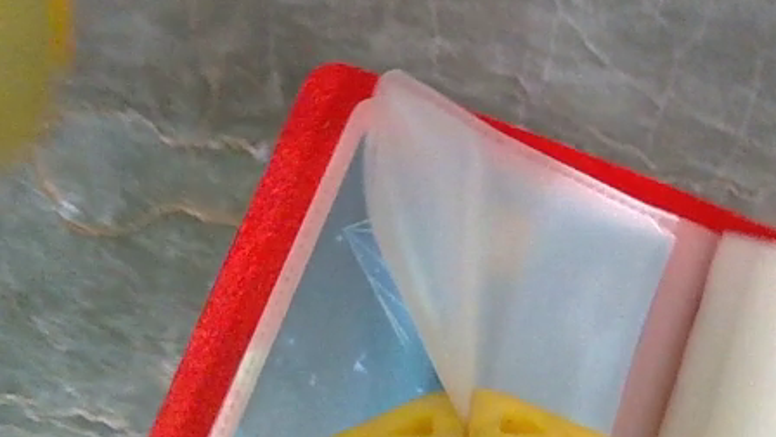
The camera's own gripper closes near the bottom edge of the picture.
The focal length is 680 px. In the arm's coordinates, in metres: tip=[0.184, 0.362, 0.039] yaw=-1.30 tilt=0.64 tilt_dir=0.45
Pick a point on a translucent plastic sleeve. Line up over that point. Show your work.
Translucent plastic sleeve: pixel (499, 264)
Spot straight below the gripper: (491, 399)
Gap right in the image: about 0.002 m
Gap up in the image: about 0.023 m
Image right, in the arm's axes = (cos(yaw), sin(yaw)) = (cos(-1.30), sin(-1.30)) = (0.267, -0.964)
Image up, in the arm's axes = (-sin(yaw), cos(yaw)) = (0.964, 0.267)
Move = gap right * image right + gap up * image up = 0.002 * (0.267, -0.964) + 0.023 * (0.964, 0.267) = (0.023, 0.004) m
Goal = tip + move = (0.184, 0.362) + (0.023, 0.004) = (0.207, 0.366) m
Distance to move = sqrt(0.023^2 + 0.004^2) = 0.023 m
Lined up already (within 0.02 m)? 0.023 >= 0.02, so no
